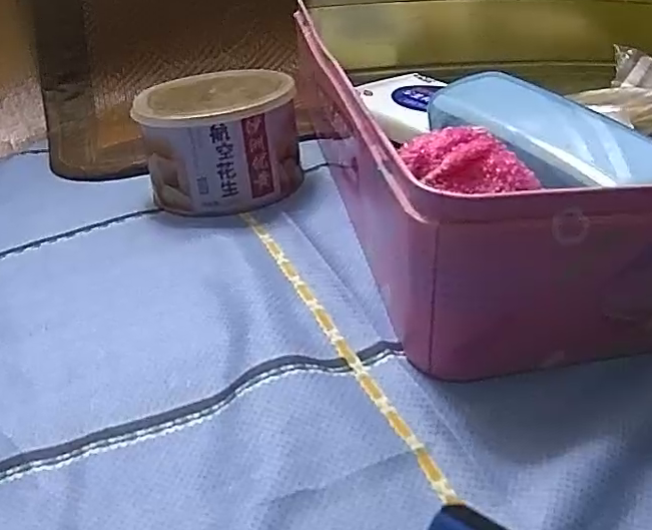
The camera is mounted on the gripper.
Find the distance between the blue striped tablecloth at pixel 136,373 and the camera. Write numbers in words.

ten inches

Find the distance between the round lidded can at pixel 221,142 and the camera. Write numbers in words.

fourteen inches

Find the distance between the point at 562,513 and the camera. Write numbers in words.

eight inches

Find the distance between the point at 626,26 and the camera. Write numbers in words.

twenty inches

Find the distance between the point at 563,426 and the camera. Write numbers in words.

nine inches

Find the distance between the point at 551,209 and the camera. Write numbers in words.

nine inches

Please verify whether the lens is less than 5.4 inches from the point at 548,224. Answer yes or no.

no

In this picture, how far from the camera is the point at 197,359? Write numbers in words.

eleven inches

